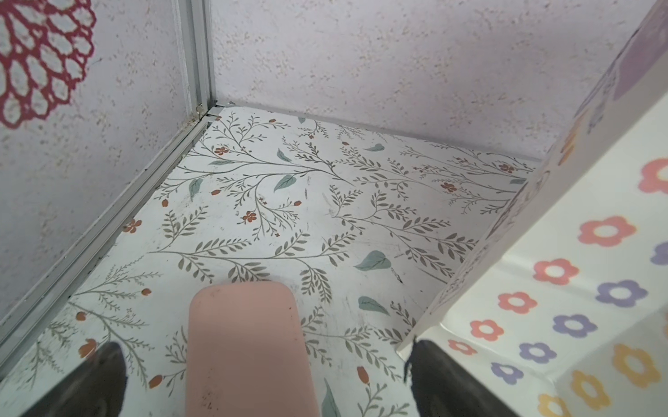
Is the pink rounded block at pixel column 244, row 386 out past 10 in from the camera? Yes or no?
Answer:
No
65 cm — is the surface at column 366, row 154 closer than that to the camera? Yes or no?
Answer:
Yes
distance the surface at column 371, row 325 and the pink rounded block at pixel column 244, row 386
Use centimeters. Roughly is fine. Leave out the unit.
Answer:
10
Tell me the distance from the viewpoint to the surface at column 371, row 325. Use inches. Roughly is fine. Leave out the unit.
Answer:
9
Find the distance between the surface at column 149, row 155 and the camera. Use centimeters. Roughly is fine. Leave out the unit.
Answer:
36
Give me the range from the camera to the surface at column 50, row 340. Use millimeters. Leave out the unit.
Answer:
173
